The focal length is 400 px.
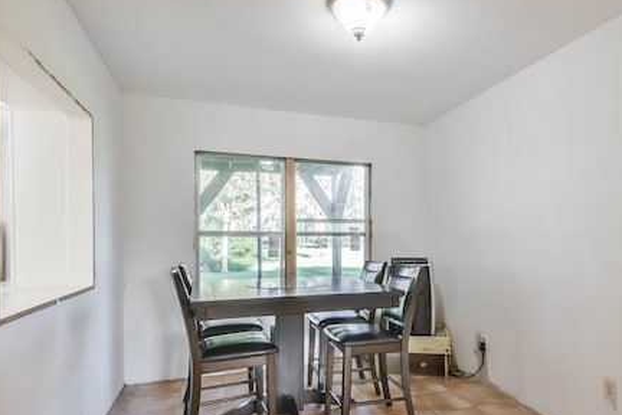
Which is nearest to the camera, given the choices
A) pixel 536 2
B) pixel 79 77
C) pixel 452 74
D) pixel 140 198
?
pixel 536 2

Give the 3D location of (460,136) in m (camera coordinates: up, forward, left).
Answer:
(0.61, 3.45, -1.33)

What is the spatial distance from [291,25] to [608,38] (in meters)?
1.70

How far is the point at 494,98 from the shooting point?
2990mm

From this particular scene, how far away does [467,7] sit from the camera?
2.04 metres

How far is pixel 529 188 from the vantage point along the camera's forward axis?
2584mm

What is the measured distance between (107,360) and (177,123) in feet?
6.28

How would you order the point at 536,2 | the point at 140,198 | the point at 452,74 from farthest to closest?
the point at 140,198
the point at 452,74
the point at 536,2

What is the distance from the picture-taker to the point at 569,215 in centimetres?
224

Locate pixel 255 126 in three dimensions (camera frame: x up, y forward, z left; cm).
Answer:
(70, 369, 46)

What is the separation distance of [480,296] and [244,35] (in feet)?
8.15

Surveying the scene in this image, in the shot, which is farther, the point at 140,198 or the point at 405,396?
the point at 140,198

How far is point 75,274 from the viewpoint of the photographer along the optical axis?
2361 millimetres

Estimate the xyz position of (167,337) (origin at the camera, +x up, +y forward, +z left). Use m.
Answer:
(-1.09, 3.35, 1.16)

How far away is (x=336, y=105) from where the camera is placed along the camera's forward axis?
11.8 feet

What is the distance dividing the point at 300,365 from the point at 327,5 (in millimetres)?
2060

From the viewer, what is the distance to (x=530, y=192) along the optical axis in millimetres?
2569

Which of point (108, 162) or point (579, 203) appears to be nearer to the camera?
point (579, 203)

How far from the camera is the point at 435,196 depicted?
3785 mm

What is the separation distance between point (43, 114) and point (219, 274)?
1.74 meters

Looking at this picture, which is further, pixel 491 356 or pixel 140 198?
pixel 140 198

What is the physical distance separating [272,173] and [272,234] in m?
0.56

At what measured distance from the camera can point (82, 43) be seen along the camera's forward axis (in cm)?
244
